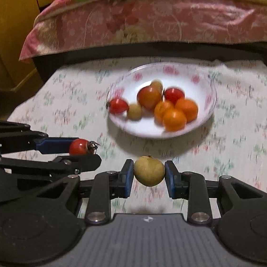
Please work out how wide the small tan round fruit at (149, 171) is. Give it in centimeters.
approximately 2.6 centimetres

